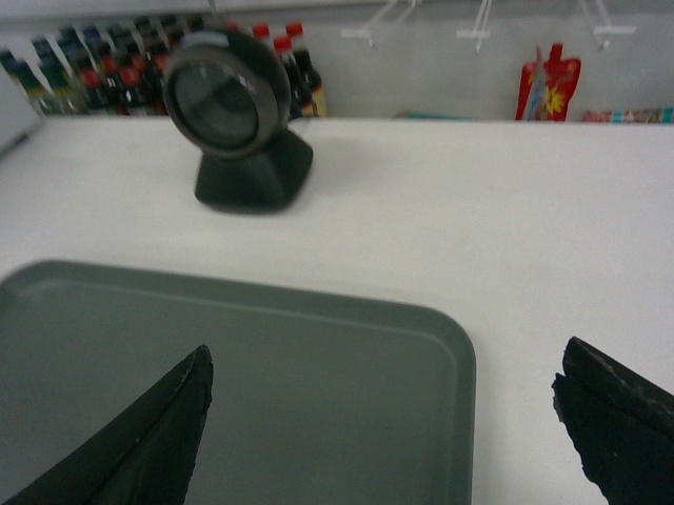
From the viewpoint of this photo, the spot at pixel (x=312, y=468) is 21 centimeters away.
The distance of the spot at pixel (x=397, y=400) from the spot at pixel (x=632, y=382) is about 15 centimeters.
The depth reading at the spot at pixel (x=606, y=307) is 25 centimeters.
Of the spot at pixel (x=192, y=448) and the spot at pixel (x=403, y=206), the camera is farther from the spot at pixel (x=403, y=206).
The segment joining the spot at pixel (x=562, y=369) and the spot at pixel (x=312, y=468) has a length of 15 centimeters.
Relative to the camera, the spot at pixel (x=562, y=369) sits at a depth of 10 centimeters.
